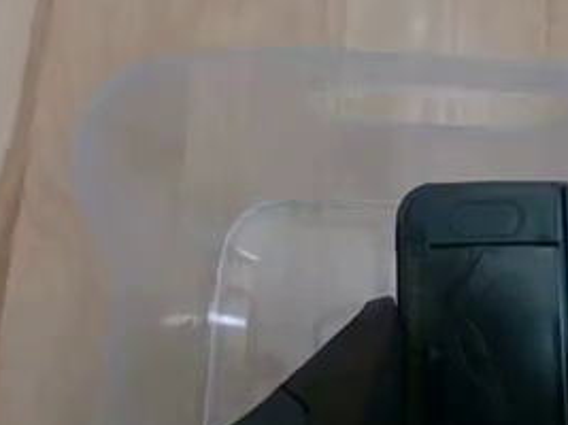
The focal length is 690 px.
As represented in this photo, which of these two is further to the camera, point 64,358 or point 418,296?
point 64,358

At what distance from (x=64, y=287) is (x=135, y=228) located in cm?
2.6

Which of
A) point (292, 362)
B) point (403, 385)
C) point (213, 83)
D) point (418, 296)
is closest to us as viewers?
point (403, 385)

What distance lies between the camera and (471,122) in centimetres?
20.9

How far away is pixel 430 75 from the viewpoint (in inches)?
8.44

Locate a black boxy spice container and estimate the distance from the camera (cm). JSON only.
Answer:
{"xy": [483, 355], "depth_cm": 9.3}

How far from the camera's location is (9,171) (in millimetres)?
231

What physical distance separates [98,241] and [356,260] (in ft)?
0.25

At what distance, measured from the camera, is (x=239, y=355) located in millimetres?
206

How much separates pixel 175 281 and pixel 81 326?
0.095ft

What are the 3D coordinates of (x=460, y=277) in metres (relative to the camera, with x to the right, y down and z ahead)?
(0.025, 0.009, 0.096)

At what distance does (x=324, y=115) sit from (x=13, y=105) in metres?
0.10

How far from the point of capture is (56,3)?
0.24 m

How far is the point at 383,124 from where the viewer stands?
0.21 m

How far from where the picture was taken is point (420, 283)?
0.320 feet

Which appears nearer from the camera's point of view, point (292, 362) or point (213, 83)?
point (292, 362)

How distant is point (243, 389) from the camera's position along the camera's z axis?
204mm

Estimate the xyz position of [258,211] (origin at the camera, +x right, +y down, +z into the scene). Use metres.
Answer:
(-0.007, 0.000, 0.214)
